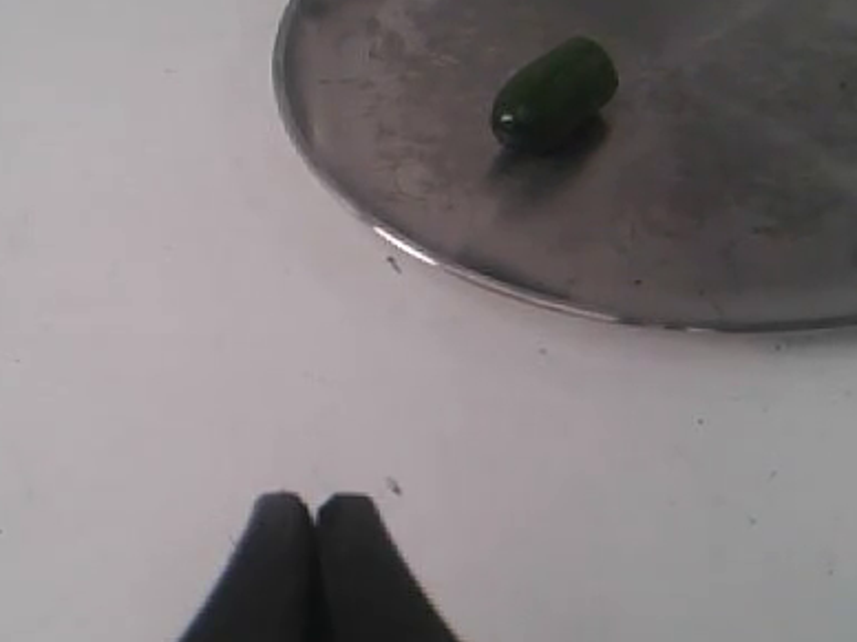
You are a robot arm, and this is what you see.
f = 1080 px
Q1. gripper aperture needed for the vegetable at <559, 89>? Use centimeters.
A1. 2.4 centimeters

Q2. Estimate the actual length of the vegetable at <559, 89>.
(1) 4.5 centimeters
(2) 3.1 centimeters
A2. (1) 4.5 centimeters

